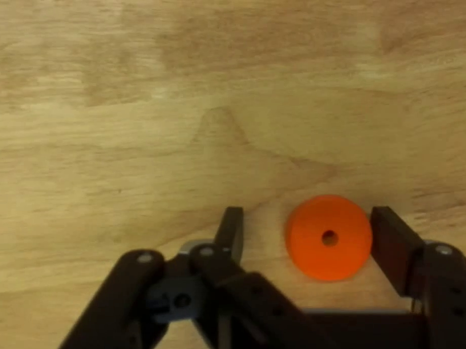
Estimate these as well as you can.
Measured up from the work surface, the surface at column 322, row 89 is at 0.0 inches.
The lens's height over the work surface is 6.6 inches.
